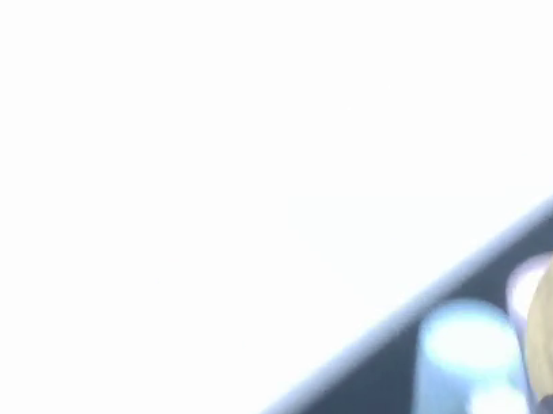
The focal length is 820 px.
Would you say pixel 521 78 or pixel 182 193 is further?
pixel 521 78

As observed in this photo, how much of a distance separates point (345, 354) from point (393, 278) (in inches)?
3.37

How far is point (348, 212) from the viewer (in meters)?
0.730

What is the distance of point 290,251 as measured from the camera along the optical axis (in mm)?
701

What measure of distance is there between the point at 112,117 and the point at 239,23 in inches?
4.82

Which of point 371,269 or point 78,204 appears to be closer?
point 78,204

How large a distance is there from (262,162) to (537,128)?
1.148 ft

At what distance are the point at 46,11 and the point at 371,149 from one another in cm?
31.1

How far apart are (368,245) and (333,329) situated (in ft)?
0.275

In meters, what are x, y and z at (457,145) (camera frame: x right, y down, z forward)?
(0.174, -0.059, 0.796)

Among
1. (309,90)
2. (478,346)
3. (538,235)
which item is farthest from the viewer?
(538,235)

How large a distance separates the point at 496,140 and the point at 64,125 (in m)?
0.452

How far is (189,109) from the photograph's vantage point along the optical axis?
0.614 metres

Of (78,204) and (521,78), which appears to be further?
(521,78)

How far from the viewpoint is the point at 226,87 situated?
2.062 ft

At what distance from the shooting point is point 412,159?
765 millimetres

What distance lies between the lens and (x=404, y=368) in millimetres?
754

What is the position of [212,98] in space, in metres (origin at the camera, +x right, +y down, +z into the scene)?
(-0.048, -0.081, 0.624)

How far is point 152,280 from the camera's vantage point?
0.625 m

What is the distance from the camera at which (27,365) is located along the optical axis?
22.77 inches

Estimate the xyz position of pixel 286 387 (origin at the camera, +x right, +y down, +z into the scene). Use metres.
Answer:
(0.008, 0.161, 0.729)

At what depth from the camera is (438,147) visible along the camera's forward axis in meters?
0.782

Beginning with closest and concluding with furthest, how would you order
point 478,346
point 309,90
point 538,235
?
point 478,346 < point 309,90 < point 538,235
